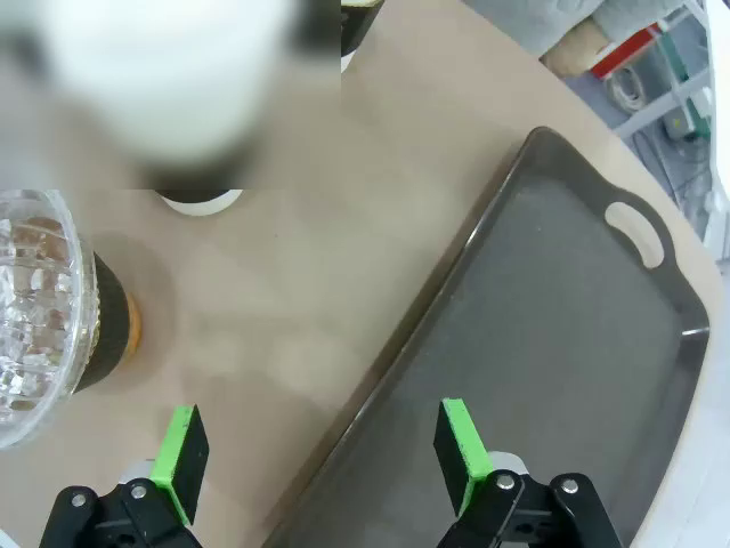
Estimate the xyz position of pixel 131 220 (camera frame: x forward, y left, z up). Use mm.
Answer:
(233, 149, 40)

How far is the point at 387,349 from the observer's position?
26.3 cm

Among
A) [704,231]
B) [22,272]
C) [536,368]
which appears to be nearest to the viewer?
[22,272]

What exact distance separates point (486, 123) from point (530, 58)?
0.376 ft

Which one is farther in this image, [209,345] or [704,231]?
[704,231]

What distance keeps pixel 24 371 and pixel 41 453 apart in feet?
0.51

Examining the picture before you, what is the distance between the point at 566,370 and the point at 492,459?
215 mm

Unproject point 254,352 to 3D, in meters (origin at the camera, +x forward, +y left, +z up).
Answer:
(0.242, 0.067, -0.041)

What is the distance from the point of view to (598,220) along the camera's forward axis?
1.062 feet

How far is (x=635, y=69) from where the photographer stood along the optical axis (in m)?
1.96

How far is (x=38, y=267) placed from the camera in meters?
0.10

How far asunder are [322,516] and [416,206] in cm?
21.6

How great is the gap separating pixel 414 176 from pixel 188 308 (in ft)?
0.58

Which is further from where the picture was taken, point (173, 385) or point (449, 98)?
point (449, 98)

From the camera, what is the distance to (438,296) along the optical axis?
0.816ft

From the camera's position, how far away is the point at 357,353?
10.15 inches

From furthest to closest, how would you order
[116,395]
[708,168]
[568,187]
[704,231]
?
1. [708,168]
2. [704,231]
3. [568,187]
4. [116,395]

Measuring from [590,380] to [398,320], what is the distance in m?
0.17

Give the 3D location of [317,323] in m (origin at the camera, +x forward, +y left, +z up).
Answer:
(0.254, 0.030, -0.025)

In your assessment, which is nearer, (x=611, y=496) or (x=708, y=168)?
(x=611, y=496)

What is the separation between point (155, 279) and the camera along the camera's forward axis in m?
0.23

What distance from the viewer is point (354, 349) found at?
10.14 inches

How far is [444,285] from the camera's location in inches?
9.80
